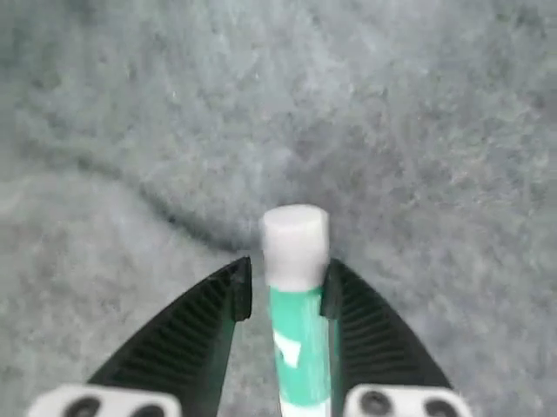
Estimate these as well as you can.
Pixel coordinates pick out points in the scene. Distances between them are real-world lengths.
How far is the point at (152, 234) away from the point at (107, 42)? about 6.1 centimeters
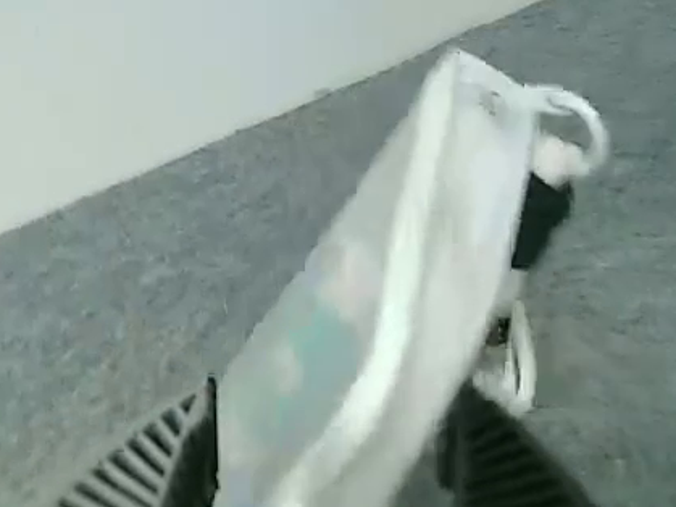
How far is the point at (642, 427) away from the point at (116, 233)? about 28.8 centimeters
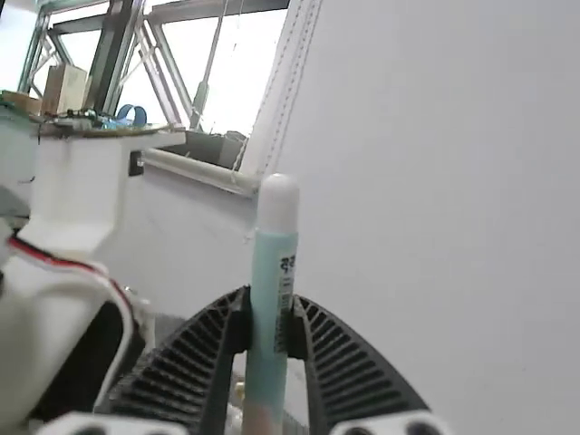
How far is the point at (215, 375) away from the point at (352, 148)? about 53.4 centimeters
